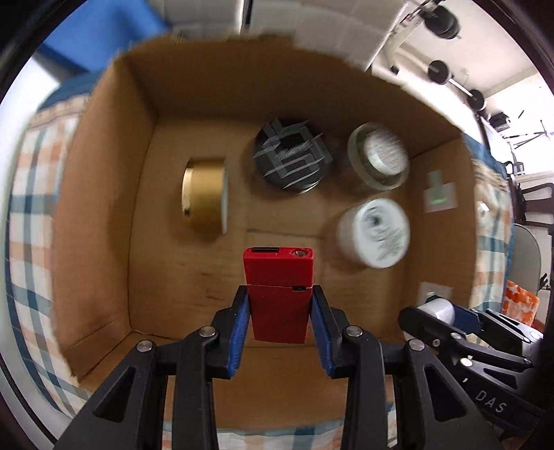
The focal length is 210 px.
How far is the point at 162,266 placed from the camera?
0.599ft

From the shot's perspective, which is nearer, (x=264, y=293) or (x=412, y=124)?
(x=264, y=293)

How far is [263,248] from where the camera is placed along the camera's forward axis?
10.8cm

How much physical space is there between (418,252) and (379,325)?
102mm

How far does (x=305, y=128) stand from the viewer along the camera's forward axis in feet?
0.611

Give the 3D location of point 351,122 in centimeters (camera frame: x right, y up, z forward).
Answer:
(7.3, 11.1, 18.1)

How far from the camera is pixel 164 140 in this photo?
0.602 ft

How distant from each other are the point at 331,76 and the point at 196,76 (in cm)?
10.5

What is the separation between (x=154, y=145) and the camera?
182 mm

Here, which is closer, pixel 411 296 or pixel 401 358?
pixel 401 358

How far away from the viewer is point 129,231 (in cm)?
17.3

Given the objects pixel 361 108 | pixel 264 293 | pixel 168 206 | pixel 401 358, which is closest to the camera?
pixel 401 358

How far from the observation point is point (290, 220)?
20.9cm

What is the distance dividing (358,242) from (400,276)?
10.7 cm

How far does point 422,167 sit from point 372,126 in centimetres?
9.7

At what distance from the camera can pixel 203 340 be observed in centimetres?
6.9

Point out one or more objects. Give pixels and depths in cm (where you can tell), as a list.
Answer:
- white printed tub (374,235): 18.2 cm
- red rectangular case (277,294): 10.8 cm
- clear jar (379,158)
- dark patterned jar (291,159): 18.1 cm
- open cardboard box (103,207): 12.6 cm
- gold-rimmed lid (204,197): 13.2 cm

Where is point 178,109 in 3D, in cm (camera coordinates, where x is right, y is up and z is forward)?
(-10.1, 12.6, 17.0)
